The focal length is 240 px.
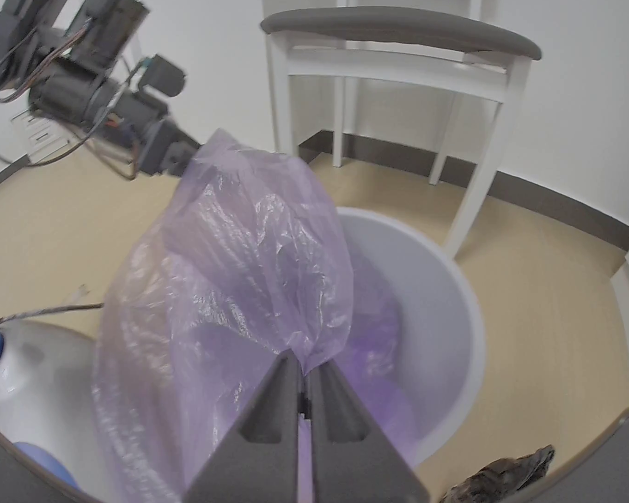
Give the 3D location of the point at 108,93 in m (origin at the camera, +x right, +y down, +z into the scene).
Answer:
(-0.167, -0.125, 0.128)

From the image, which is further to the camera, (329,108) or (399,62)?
(329,108)

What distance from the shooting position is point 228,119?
2.025ft

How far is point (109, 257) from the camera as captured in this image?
0.511 meters

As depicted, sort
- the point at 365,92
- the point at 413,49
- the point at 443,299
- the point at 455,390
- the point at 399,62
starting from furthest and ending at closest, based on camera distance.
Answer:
1. the point at 365,92
2. the point at 413,49
3. the point at 399,62
4. the point at 443,299
5. the point at 455,390

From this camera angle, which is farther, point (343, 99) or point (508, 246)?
point (343, 99)

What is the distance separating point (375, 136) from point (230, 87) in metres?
0.482

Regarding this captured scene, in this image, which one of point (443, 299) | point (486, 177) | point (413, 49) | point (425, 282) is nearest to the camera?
point (443, 299)

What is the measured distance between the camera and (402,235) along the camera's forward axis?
8.97 inches

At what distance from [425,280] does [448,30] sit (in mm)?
280

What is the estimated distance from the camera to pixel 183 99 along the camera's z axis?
2.072 feet

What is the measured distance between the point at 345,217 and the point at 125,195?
2.849 ft

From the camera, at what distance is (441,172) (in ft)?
2.329

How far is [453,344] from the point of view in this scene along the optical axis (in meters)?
0.167

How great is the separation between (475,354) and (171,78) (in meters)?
0.326

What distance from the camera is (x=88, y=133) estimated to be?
0.442 ft

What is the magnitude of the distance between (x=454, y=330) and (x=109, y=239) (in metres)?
0.809

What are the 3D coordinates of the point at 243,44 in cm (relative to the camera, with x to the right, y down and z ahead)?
(-16.6, -49.3, 43.4)

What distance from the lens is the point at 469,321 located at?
6.35 inches

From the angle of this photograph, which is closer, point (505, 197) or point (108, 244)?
point (108, 244)

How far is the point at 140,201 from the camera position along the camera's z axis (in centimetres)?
67.9

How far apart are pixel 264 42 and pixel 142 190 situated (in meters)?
0.654

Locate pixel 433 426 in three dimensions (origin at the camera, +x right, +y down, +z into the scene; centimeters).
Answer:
(7.4, 10.9, 12.3)
